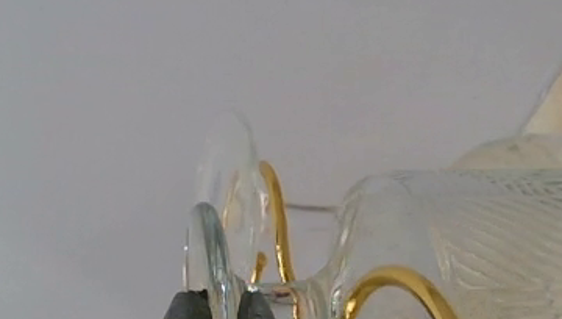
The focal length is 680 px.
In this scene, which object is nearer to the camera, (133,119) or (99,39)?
(99,39)

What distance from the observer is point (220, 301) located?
131 mm

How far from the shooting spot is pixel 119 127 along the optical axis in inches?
19.67

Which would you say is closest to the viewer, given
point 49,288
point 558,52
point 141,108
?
point 141,108

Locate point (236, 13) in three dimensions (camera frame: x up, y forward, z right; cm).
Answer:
(9.6, 45.6, -3.1)

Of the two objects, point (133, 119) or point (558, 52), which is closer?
point (133, 119)

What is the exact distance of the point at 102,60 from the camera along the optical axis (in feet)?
1.497

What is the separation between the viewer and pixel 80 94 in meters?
0.472

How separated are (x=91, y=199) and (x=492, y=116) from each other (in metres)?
0.342

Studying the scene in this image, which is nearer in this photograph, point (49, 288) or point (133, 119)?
point (133, 119)

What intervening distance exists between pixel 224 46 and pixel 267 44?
31 mm

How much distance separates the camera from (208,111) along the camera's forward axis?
51.0 cm

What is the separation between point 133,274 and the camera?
62.8cm

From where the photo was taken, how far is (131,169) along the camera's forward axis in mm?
533

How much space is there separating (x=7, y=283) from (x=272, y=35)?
33.6cm

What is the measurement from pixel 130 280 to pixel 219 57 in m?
0.262

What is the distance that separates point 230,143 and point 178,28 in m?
0.109

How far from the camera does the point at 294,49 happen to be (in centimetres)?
48.8

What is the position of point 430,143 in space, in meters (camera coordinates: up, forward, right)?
(0.013, 0.588, 0.126)

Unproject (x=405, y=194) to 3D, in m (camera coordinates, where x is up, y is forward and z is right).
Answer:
(-0.008, 0.155, 0.028)

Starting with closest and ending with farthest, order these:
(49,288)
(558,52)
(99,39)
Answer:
1. (99,39)
2. (558,52)
3. (49,288)

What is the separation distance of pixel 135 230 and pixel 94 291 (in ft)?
0.313

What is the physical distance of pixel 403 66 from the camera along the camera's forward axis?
522mm
